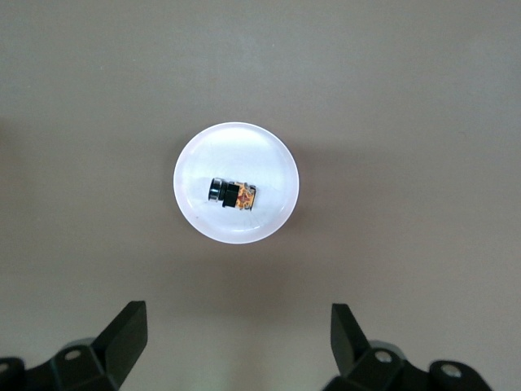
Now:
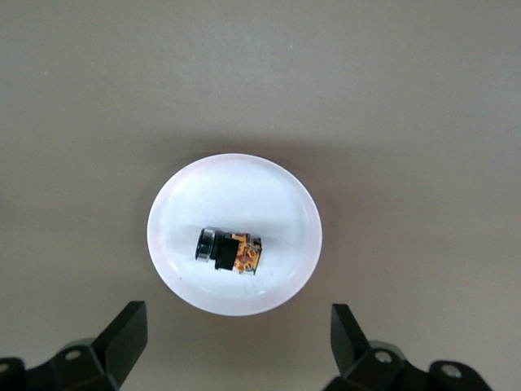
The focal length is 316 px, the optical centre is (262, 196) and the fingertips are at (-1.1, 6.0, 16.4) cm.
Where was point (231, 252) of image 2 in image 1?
[233, 194]
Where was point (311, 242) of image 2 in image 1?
[292, 187]
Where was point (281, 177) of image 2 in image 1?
[269, 140]
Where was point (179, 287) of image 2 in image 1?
[196, 223]
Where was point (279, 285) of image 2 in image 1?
[270, 221]
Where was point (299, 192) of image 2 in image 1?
[283, 152]
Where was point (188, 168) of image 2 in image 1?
[202, 133]
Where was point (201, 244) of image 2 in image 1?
[212, 189]
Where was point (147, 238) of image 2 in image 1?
[173, 187]
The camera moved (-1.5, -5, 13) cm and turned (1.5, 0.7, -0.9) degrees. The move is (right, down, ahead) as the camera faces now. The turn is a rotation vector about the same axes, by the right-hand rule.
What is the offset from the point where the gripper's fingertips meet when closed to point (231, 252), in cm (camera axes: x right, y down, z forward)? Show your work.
Match in image 1: (233, 194)
Lens distortion: small
With the camera's turn undone = (233, 194) rotated by (-1.5, -0.7, 0.9) degrees = (229, 202)
Shift in y = 202 - 252 = -50 px
Pixels from centre = 202 - 196 = 6 px
Depth = (focal length * move down - pixels from centre * move ahead) / shift = (316 * (-5) - 6 * 13) / (-50) = (-1580 - 78) / (-50) = -1658 / (-50) = 33.2 cm
Right of the camera = (x - centre x) * depth / focal length = (231 - 262) * 33.2 / 316 = -3.3 cm
Down from the camera = (y - centre y) * depth / focal length = (252 - 196) * 33.2 / 316 = 5.9 cm
Offset = (right, down, depth) - fingertips = (-3.3, 5.9, 33.2) - (-1.1, 6.0, 16.4) = (-2.2, -0.1, 16.8) cm
Would closing now pinch that exact spot? no
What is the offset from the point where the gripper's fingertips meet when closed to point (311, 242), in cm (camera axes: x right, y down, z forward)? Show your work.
Match in image 1: (292, 187)
Lens distortion: small
With the camera's turn undone = (292, 187) rotated by (-1.5, -0.7, 0.9) degrees = (288, 196)
Shift in y = 196 - 242 = -46 px
Pixels from centre = 196 - 196 = 0 px
Depth = (focal length * move down - pixels from centre * move ahead) / shift = (316 * (-5) - 0 * 13) / (-46) = (-1580 - 0) / (-46) = -1580 / (-46) = 34.3 cm
Right of the camera = (x - centre x) * depth / focal length = (311 - 262) * 34.3 / 316 = 5.3 cm
Down from the camera = (y - centre y) * depth / focal length = (242 - 196) * 34.3 / 316 = 5.0 cm
Offset = (right, down, depth) - fingertips = (5.3, 5.0, 34.3) - (-1.1, 6.0, 16.4) = (6.4, -1.0, 17.9) cm
Would closing now pinch that exact spot? no
